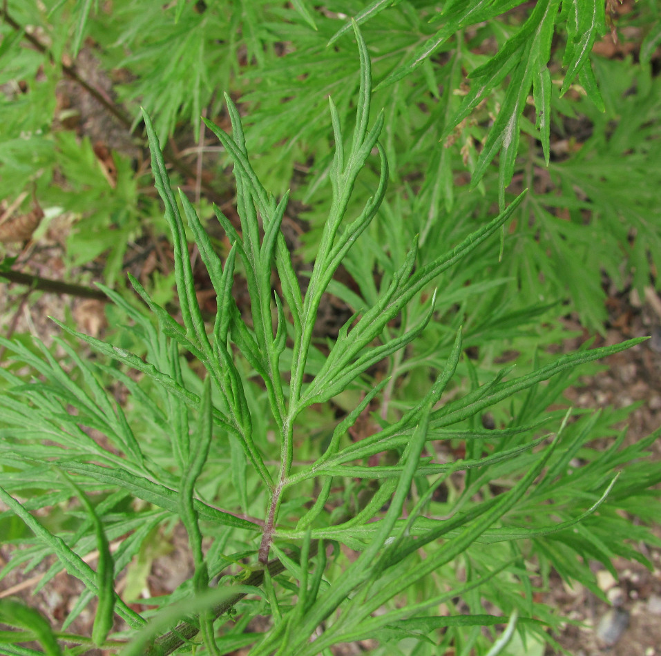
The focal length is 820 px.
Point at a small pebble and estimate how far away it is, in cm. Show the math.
Location: (612, 625)
Opposite edges: (604, 643), (621, 608)
Size in the image = sqrt((621 - 604)^2 + (643 - 608)^2) = 39 px
Actual size ≈ 1.7 cm
Depth = focal length * actual size / size in the image = 820 * 1.7 / 39 = 35.7 cm
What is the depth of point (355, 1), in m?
0.247
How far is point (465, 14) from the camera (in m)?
0.197
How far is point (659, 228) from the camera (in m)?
0.292
